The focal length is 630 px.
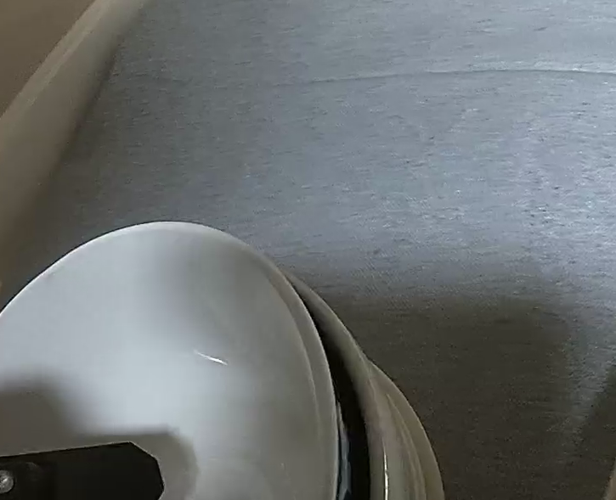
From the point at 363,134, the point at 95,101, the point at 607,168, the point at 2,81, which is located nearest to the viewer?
the point at 607,168

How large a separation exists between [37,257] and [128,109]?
0.10m

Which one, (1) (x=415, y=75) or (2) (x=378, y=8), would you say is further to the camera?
(2) (x=378, y=8)

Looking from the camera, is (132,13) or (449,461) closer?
(449,461)

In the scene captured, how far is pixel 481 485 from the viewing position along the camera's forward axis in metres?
0.17

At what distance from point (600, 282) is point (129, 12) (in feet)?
1.02

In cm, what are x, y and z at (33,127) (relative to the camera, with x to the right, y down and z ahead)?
(-14.8, -7.2, 31.9)

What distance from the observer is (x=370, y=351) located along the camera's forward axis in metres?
0.21

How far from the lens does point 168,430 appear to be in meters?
0.15

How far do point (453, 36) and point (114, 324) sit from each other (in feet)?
0.71

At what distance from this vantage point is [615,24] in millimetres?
256

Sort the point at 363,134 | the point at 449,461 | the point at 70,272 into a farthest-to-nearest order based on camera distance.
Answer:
the point at 363,134
the point at 449,461
the point at 70,272

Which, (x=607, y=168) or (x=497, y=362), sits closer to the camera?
(x=497, y=362)

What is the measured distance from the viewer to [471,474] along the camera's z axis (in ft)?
0.57

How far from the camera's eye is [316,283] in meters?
0.24

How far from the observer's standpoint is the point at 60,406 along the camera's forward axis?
0.497ft

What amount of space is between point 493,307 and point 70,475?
142 mm

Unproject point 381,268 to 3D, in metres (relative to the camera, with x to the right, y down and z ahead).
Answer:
(0.027, 0.007, 0.230)

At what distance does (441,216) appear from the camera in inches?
9.17

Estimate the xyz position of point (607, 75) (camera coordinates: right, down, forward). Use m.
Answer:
(0.126, -0.080, 0.243)

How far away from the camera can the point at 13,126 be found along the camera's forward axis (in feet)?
1.02

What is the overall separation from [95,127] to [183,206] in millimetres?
95

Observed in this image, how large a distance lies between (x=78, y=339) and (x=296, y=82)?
0.646 feet
